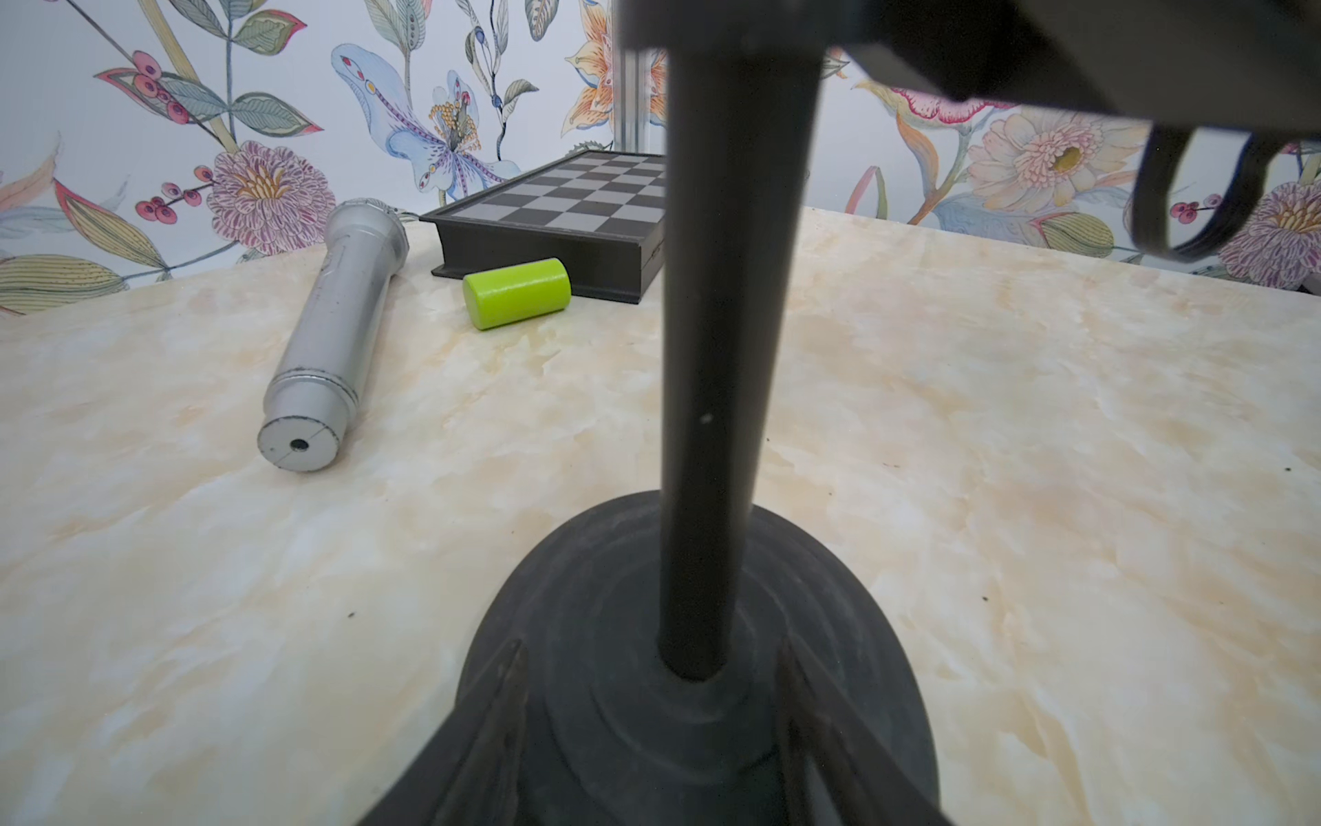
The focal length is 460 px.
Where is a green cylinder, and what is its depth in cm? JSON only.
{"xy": [517, 292], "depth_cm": 26.9}
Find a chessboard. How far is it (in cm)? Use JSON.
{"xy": [573, 206], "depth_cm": 35.5}
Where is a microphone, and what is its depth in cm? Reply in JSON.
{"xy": [335, 308], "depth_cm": 22.3}
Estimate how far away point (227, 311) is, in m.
0.283
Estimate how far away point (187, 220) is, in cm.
34.7
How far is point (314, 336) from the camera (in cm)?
20.2
